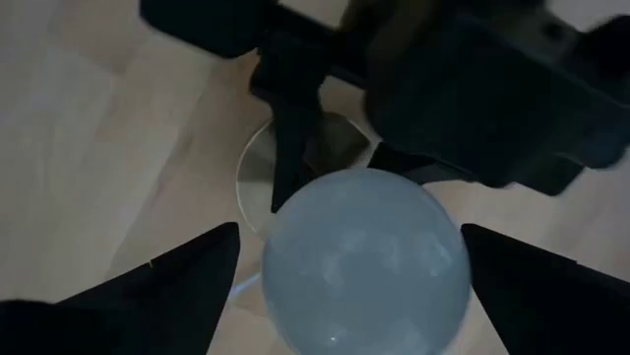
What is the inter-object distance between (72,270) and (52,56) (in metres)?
0.132

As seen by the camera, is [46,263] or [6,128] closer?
[6,128]

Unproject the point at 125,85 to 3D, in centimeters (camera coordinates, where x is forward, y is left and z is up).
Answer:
(19.0, 11.5, 5.6)

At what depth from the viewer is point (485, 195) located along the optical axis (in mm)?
261

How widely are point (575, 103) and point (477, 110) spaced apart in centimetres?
1.9

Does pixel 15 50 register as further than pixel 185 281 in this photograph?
Yes

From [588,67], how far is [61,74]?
0.237 m

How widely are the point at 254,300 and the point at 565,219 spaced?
10.99 inches

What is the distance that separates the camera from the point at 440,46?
2.58 inches

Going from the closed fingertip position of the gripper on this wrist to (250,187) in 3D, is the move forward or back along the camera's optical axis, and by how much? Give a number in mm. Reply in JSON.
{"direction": "forward", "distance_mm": 110}

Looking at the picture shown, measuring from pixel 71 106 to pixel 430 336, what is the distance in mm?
219

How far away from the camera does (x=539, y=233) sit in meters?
0.282

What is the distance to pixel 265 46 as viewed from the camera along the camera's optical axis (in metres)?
0.118

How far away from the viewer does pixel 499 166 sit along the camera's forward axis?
80 mm

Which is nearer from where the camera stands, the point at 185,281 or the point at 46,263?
the point at 185,281

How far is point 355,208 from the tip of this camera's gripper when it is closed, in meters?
0.018

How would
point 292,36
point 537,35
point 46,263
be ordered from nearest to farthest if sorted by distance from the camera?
1. point 537,35
2. point 292,36
3. point 46,263

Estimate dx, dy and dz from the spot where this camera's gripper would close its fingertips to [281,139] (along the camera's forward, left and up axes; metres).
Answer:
(0.035, 0.027, 0.036)

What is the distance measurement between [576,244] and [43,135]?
0.425m

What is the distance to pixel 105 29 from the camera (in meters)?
0.181

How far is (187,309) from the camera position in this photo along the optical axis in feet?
0.248

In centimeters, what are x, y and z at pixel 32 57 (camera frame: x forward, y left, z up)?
(17.7, 15.9, 6.8)

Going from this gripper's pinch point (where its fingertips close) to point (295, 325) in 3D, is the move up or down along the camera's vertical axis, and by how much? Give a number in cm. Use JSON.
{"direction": "down", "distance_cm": 2.5}

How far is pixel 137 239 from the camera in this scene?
0.211 metres

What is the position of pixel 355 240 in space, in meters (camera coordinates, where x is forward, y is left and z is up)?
(0.091, -0.011, -0.017)

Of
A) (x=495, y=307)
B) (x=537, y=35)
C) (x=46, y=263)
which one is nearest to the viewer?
(x=537, y=35)

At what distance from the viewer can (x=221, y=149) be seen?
21.0 cm
